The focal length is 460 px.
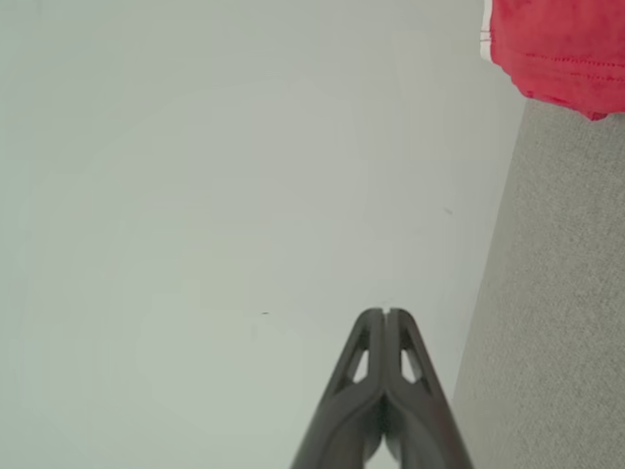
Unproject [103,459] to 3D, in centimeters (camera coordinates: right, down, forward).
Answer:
(-38.2, 41.0, 85.1)

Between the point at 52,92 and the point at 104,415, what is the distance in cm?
51.2

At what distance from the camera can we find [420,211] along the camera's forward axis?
0.611m

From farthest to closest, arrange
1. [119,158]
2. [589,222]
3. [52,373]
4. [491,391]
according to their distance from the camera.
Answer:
[52,373], [119,158], [491,391], [589,222]

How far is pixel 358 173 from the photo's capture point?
608 mm

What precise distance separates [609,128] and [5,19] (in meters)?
0.659

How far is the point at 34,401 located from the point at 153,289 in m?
0.337

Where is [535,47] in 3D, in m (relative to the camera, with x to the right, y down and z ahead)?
(0.092, -0.079, 0.189)

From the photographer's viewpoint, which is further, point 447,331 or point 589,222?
point 447,331

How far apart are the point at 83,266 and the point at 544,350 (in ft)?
2.126

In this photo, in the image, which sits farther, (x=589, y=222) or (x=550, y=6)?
(x=589, y=222)

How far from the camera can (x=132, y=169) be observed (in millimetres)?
649

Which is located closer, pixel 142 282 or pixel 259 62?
pixel 259 62

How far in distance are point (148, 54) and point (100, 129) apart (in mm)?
114

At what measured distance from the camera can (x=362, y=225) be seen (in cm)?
63.1

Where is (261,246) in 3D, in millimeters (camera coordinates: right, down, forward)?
(-72, 18, 661)

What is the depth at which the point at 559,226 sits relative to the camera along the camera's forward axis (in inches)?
9.94

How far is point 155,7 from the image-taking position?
57.9 centimetres

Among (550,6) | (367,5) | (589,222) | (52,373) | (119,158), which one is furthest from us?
(52,373)

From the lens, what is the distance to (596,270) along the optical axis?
0.202m

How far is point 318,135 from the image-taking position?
59.9 cm

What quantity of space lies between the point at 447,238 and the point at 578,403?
431 mm

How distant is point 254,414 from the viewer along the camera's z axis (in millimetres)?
766
